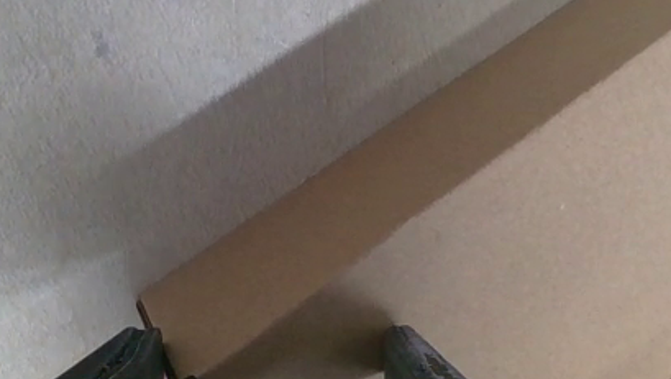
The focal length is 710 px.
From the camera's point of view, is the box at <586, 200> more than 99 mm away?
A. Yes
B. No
A
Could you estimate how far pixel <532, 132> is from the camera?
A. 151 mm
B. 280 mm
A
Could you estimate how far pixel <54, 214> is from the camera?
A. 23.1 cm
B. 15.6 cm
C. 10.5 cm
B
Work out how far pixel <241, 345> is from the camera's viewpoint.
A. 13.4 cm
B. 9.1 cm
A
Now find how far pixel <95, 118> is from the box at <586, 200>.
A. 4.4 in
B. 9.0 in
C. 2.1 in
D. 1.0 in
A
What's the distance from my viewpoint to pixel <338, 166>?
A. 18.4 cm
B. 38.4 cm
A
